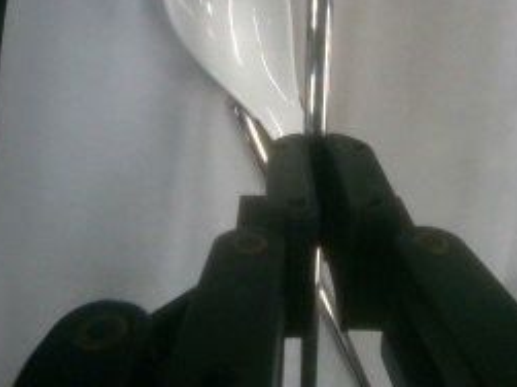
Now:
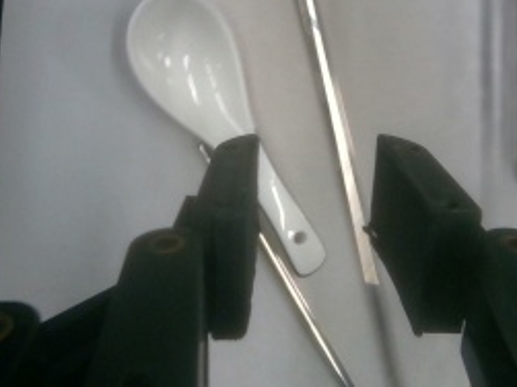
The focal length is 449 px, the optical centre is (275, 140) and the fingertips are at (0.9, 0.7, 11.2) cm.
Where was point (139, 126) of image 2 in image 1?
[168, 78]
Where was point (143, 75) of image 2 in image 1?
[178, 20]
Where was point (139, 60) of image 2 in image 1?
[174, 1]
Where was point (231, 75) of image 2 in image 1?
[281, 30]
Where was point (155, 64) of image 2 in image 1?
[193, 9]
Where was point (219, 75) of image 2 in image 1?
[266, 30]
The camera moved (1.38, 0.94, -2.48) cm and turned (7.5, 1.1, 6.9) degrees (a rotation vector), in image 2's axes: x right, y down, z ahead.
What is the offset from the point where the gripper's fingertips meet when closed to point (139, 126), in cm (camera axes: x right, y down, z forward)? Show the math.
Same point in image 1: (168, 78)
Lens distortion: small
Without the rotation = (168, 78) rotated by (-7.5, -1.1, -6.9) degrees = (157, 151)
Shift in y = 151 − 126 = 25 px
Pixels from centre = 151 − 140 = 11 px
Depth = (focal length × move down − pixels from centre × move ahead) ÷ shift = (449 × 0.94 − 11 × (-2.48)) ÷ 25 = (422.06 − (-27.28)) ÷ 25 = 449.34 ÷ 25 = 18.0 cm
Right of the camera = (x − centre x) × depth ÷ focal length = (139 − 275) × 18.0 ÷ 449 = -5.5 cm
Down from the camera = (y − centre y) × depth ÷ focal length = (126 − 140) × 18.0 ÷ 449 = -0.6 cm
From the fingertips = (right, down, depth) − fingertips = (-5.5, -0.6, 18.0) − (0.9, 0.7, 11.2) = (-6.4, -1.3, 6.8) cm
If I closed now, would that point be between the fingertips? no
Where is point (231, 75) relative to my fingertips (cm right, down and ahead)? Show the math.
Same point in image 1: (281, 30)
Lens distortion: small
Without the rotation = (281, 30) rotated by (-7.5, -1.1, -6.9) degrees = (263, 91)
Shift in x = 263 − 231 = 32 px
Pixels from centre = 263 − 275 = -12 px
Depth = (focal length × move right − pixels from centre × move ahead) ÷ shift = (449 × 1.38 − (-12) × (-2.48)) ÷ 32 = (619.62 − 29.76) ÷ 32 = 589.86 ÷ 32 = 18.4 cm
Right of the camera = (x − centre x) × depth ÷ focal length = (231 − 275) × 18.4 ÷ 449 = -1.8 cm
Down from the camera = (y − centre y) × depth ÷ focal length = (75 − 140) × 18.4 ÷ 449 = -2.7 cm
From the fingertips = (right, down, depth) − fingertips = (-1.8, -2.7, 18.4) − (0.9, 0.7, 11.2) = (-2.7, -3.4, 7.2) cm
If I closed now, would that point be between the fingertips? no
